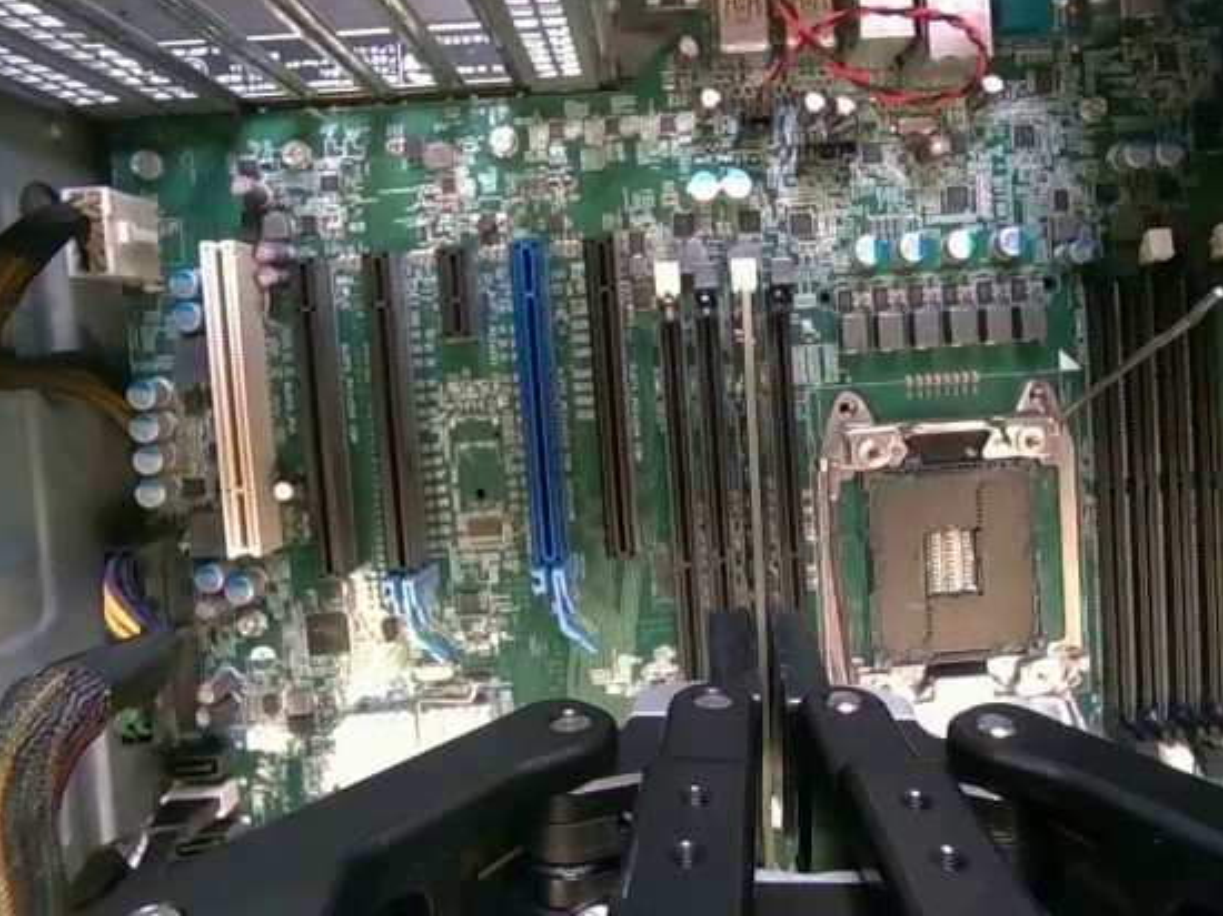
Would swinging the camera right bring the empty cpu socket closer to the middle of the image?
yes

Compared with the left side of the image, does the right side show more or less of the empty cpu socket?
more

